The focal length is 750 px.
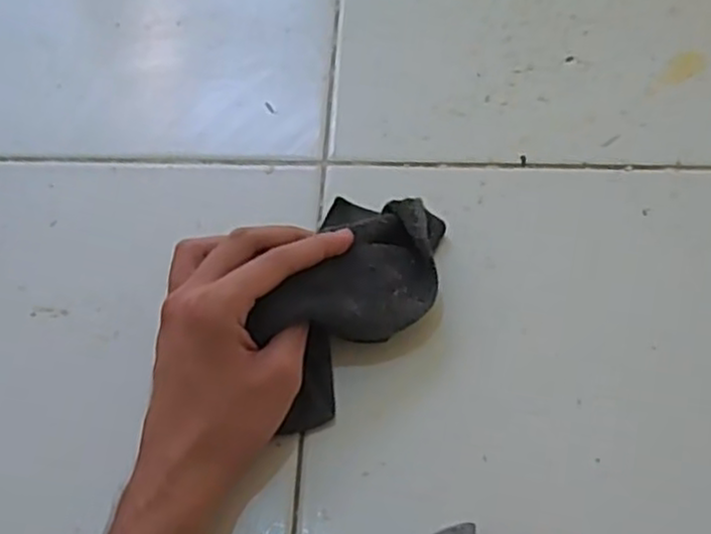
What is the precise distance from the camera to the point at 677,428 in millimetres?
405

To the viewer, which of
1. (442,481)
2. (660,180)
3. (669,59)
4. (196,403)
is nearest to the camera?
(196,403)

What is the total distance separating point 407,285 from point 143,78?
0.276m

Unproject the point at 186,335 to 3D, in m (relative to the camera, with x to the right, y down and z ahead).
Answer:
(-0.082, 0.033, 0.363)

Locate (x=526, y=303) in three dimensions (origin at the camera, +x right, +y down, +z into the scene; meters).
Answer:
(0.100, 0.022, 0.441)

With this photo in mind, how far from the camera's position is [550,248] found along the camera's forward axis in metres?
0.461

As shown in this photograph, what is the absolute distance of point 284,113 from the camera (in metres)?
0.529

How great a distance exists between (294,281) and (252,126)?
6.82 inches

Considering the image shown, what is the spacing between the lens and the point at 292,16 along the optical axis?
578 millimetres

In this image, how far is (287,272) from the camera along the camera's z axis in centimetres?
38.8

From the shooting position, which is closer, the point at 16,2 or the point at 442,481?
the point at 442,481

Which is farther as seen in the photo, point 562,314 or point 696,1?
point 696,1

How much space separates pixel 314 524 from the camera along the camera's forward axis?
1.257 feet

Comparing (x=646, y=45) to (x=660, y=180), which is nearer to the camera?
(x=660, y=180)

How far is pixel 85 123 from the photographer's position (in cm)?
54.3

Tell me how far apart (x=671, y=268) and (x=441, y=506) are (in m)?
0.202

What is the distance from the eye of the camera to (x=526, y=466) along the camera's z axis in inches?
15.57

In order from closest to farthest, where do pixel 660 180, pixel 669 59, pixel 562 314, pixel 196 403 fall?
pixel 196 403 < pixel 562 314 < pixel 660 180 < pixel 669 59

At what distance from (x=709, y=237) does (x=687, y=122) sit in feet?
0.305

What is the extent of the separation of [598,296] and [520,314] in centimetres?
4.9

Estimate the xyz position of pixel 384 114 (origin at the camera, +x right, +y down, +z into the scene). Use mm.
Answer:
(20, -107, 525)

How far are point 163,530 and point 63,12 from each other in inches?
16.97

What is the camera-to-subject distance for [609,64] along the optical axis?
1.788ft
